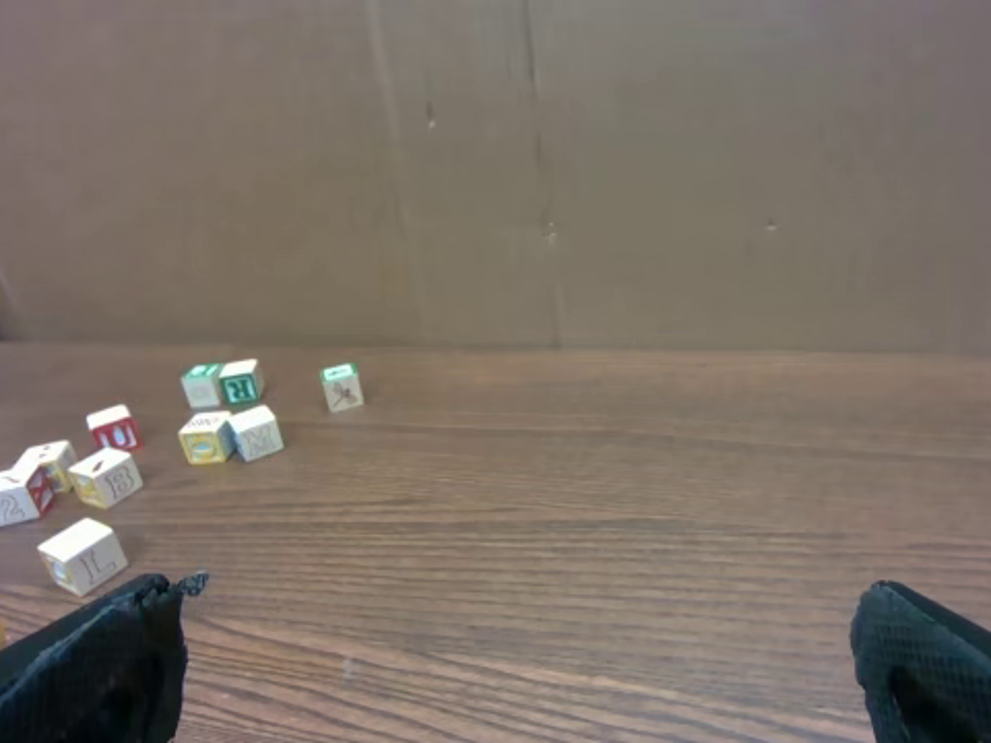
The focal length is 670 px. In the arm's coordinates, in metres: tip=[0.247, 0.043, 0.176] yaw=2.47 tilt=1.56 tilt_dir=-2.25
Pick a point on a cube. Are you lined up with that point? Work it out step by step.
Cube: at (83, 558)
Going straight down, the gripper lands: below the image
Gap right in the image ~ -0.282 m
Gap up in the image ~ 0.233 m
Image right, in the arm's axes = (cos(yaw), sin(yaw)) = (cos(2.47), sin(2.47)) = (-0.783, 0.622)
Image up, in the arm's axes = (-sin(yaw), cos(yaw)) = (-0.622, -0.783)
Move = gap right * image right + gap up * image up = -0.282 * (-0.783, 0.622) + 0.233 * (-0.622, -0.783) = (0.076, -0.358) m
New position = tip + move = (0.247, 0.043) + (0.076, -0.358) = (0.323, -0.315) m
Length of the move = sqrt(0.076**2 + (-0.358)**2) = 0.366 m
Lined up (within 0.02 m)? 0.366 >= 0.02, so no
